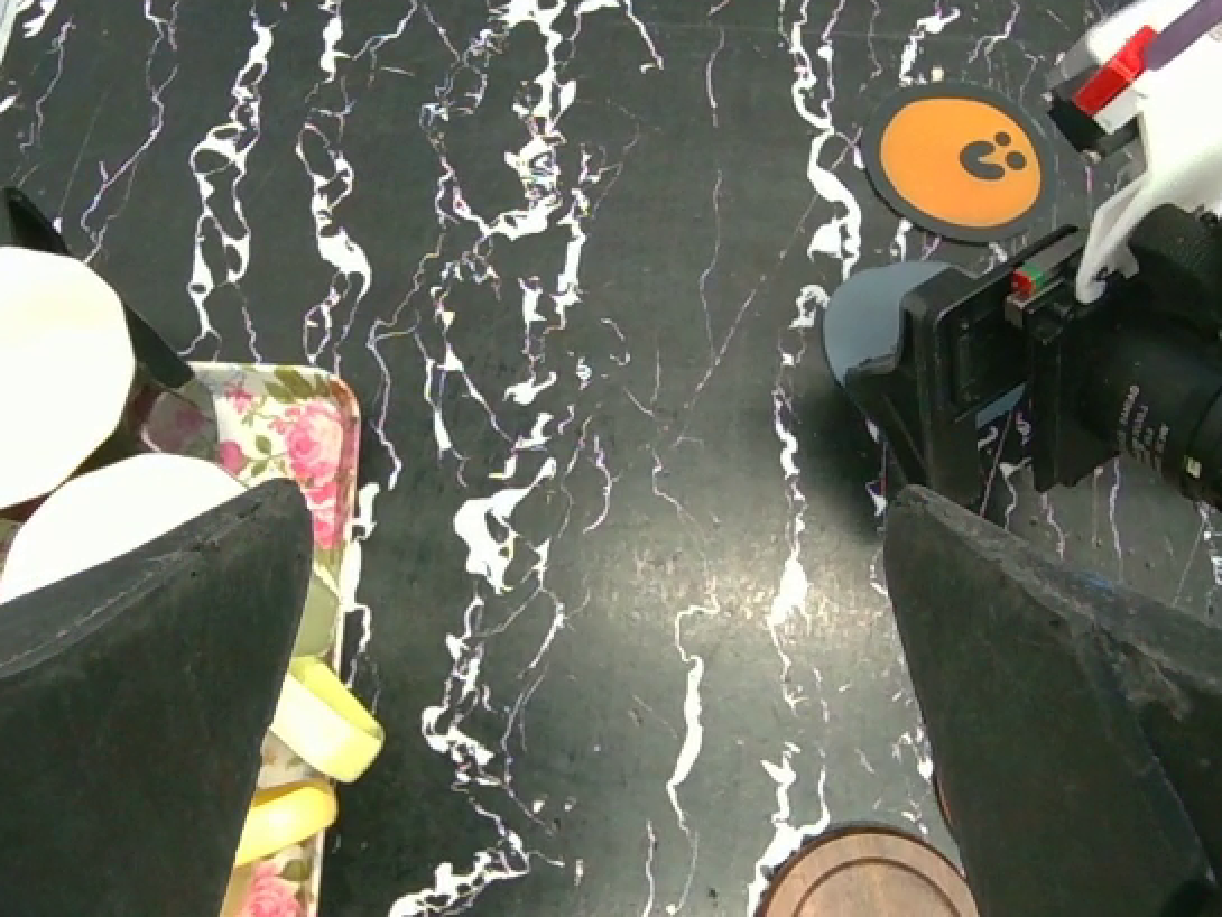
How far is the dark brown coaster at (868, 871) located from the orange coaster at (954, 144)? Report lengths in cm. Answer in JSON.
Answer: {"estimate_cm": 31.4}
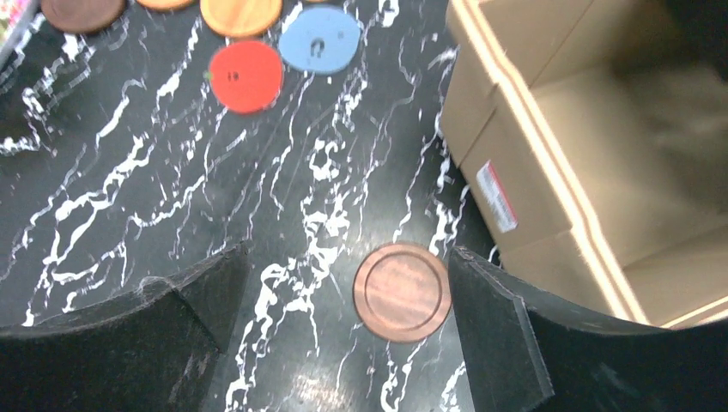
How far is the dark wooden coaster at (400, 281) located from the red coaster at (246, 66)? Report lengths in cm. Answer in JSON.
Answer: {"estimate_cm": 27.6}
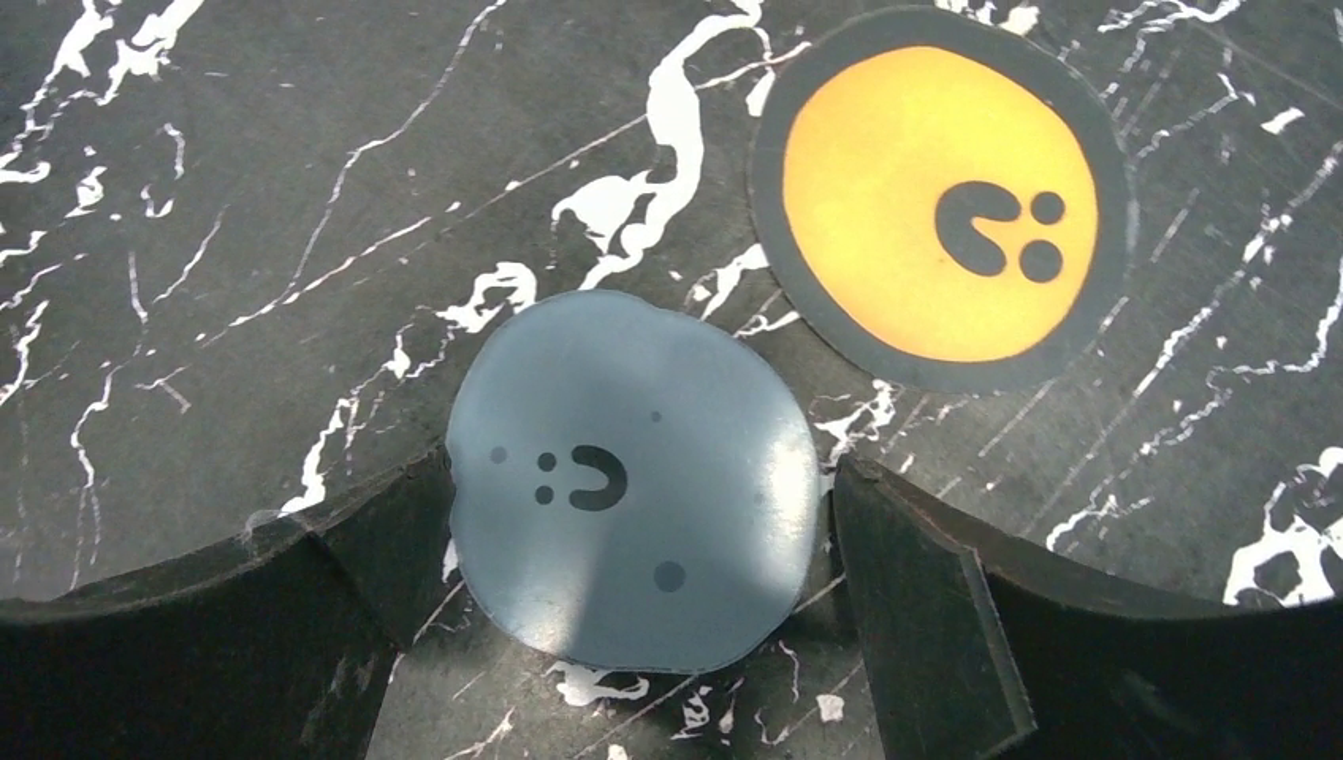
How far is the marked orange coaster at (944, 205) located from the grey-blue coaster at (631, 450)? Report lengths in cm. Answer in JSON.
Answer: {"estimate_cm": 9.0}
